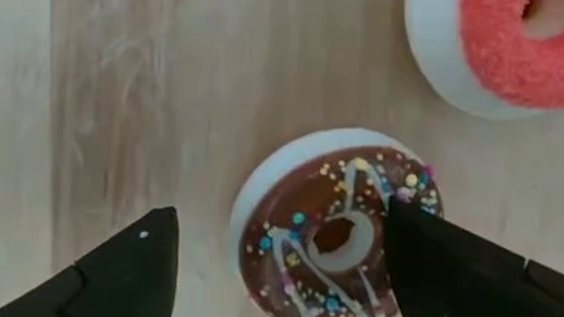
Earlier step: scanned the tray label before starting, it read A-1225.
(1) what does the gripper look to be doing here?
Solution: grasping a chocolate-look donut
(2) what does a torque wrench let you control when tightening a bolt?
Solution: the tightening torque
(3) Guess how far the spot at pixel (14, 53) is from the lens. (Unit: meters)
Solution: 0.102 meters.
(4) farther from camera: the spot at pixel (513, 26) or the spot at pixel (135, 296)?
Solution: The spot at pixel (513, 26).
(5) What's the depth to the small brown sprinkled donut at (326, 250), in meters?
Solution: 0.117 meters.
(6) the spot at pixel (546, 284) or the spot at pixel (326, 90) nearer to camera
Solution: The spot at pixel (546, 284).
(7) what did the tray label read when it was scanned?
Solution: The tray label read A-1225.
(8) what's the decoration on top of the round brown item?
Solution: colored dots and pale zigzag lines
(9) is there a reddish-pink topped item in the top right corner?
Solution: Yes, a reddish-pink topped ring is partly in view there.
